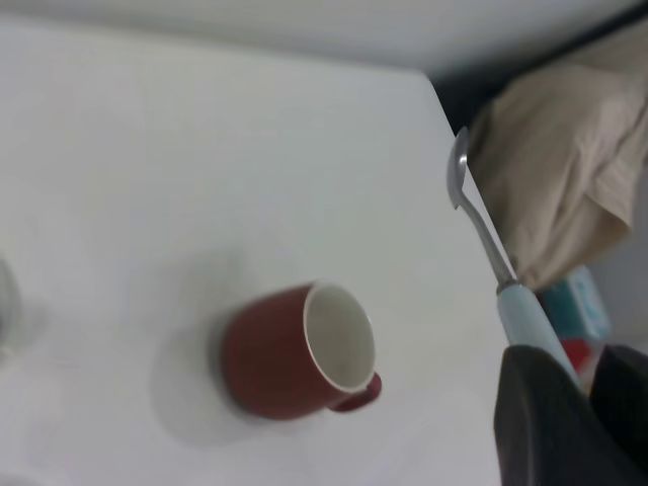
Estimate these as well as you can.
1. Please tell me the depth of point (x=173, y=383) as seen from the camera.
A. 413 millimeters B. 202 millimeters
A. 413 millimeters
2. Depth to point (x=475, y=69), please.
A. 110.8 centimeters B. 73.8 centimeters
A. 110.8 centimeters
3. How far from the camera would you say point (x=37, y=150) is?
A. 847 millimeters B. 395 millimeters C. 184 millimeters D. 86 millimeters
B. 395 millimeters
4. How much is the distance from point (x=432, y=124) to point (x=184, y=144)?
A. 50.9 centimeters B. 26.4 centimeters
A. 50.9 centimeters
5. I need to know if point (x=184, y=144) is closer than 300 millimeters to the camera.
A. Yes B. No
B. No
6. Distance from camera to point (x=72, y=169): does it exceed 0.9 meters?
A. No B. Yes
A. No
